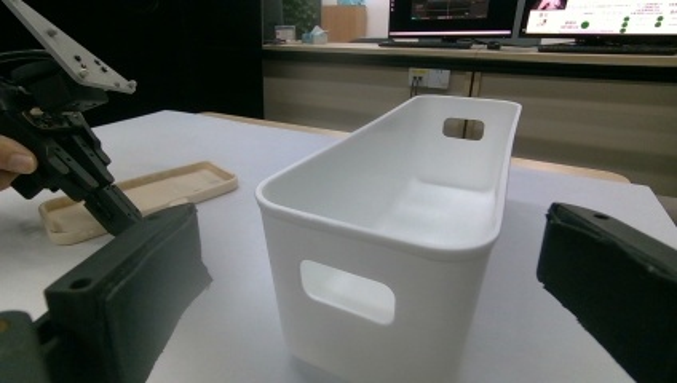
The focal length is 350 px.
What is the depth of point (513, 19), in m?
1.559
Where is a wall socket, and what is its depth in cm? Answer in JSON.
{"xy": [433, 77], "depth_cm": 146.0}
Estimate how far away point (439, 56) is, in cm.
114.9
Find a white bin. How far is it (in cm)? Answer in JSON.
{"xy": [382, 211], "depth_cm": 30.9}
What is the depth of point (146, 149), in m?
0.498
